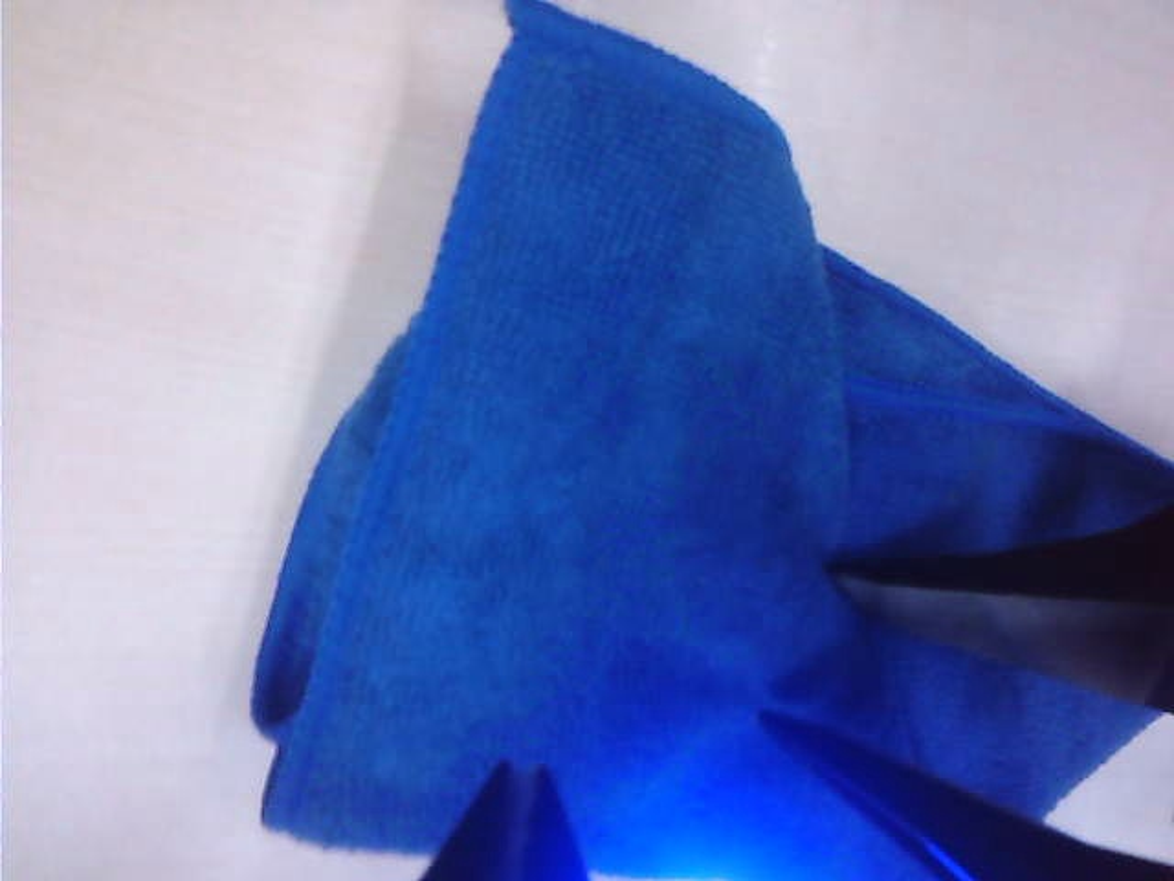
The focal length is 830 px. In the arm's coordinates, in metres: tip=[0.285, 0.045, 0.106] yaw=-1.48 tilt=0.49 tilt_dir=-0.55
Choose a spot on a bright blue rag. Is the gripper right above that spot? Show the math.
Bright blue rag: at (650, 408)
Spot straight below the gripper: (445, 599)
Offset right in the picture: about 0.040 m
Offset up in the picture: about 0.036 m
Picture right, in the arm's axes = (cos(yaw), sin(yaw)) = (cos(-1.48), sin(-1.48)) = (0.091, -0.996)
Picture up, in the arm's axes = (-sin(yaw), cos(yaw)) = (0.996, 0.091)
Move = offset right * picture right + offset up * picture up = 0.040 * (0.091, -0.996) + 0.036 * (0.996, 0.091) = (0.039, -0.037) m
New position = tip + move = (0.285, 0.045) + (0.039, -0.037) = (0.324, 0.008) m
Distance to move = sqrt(0.039^2 + (-0.037)^2) = 0.054 m
Lined up (within 0.02 m)? 0.054 >= 0.02, so no
